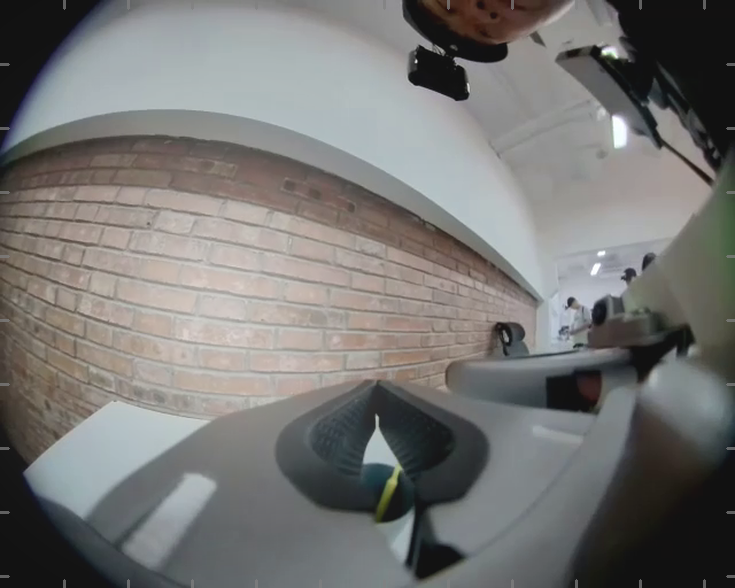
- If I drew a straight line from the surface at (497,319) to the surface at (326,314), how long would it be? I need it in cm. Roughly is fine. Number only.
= 113
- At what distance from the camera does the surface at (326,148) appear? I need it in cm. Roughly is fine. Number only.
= 33
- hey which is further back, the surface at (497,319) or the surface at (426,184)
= surface at (497,319)
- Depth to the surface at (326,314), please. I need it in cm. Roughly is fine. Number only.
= 43
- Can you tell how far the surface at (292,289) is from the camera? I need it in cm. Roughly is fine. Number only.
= 39
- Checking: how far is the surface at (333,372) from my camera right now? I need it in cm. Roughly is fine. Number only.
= 43
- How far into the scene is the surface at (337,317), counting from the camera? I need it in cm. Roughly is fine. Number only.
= 45
